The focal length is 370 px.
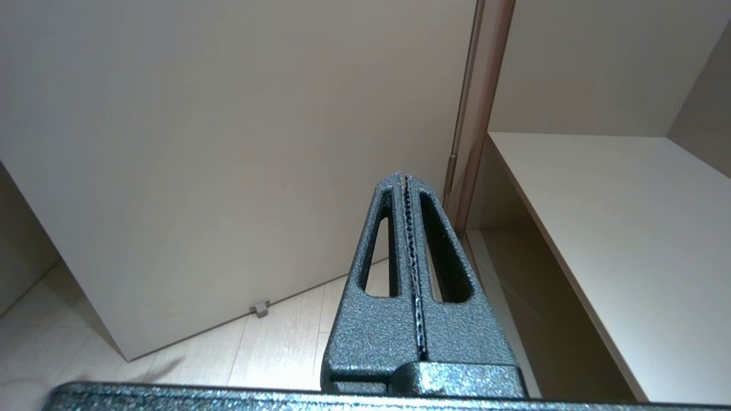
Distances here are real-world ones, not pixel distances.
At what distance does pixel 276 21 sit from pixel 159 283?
23.52 inches

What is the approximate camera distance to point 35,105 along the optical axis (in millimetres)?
545

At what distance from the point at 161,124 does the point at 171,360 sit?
1.907 feet

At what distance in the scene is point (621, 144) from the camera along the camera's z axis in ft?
2.894

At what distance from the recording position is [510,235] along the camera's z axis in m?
1.119

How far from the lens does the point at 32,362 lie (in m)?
0.876

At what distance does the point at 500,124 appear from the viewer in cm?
93.2

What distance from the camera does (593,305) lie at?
530mm

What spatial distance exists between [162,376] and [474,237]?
89.7cm

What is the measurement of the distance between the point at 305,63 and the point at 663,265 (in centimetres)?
71.2

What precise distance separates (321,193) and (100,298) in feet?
1.683

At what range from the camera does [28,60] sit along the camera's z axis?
51.7cm

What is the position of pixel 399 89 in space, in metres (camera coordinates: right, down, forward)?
(0.073, -0.265, 0.832)

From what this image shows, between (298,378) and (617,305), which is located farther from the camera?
(298,378)

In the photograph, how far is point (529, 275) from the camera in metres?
1.006

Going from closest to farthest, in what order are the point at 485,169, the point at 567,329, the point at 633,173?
the point at 633,173 < the point at 567,329 < the point at 485,169

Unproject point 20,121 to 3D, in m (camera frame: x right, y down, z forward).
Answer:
(-0.521, -0.128, 0.546)

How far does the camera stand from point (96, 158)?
2.032 feet

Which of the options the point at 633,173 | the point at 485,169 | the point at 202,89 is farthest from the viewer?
the point at 485,169

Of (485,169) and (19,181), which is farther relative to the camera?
(485,169)

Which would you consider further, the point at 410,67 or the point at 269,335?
the point at 269,335

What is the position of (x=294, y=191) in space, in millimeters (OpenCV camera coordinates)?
(-166, -35, 847)

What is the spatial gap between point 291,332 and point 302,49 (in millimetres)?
677
